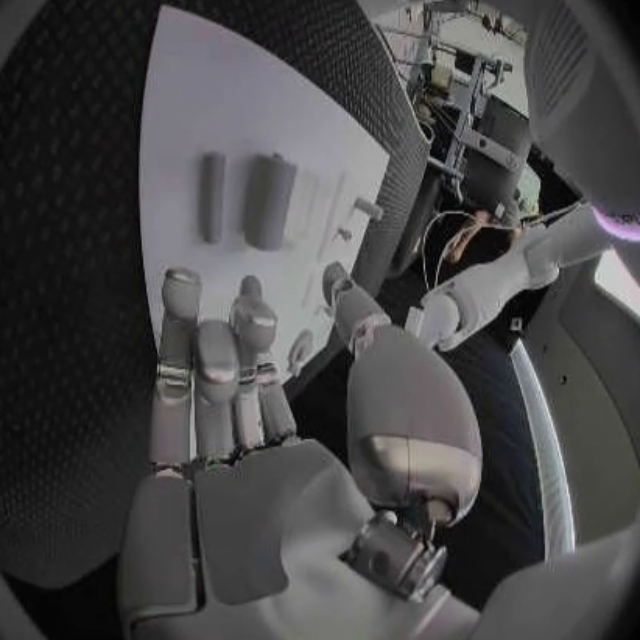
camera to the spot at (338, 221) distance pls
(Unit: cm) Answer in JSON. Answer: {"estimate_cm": 29.6}
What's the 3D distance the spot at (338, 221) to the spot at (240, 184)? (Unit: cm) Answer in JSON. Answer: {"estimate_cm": 18.0}
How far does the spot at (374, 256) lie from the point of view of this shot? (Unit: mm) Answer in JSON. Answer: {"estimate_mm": 556}
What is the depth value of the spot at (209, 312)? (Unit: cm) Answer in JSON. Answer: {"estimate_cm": 17.3}
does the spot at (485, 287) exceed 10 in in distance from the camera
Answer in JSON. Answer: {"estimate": true}
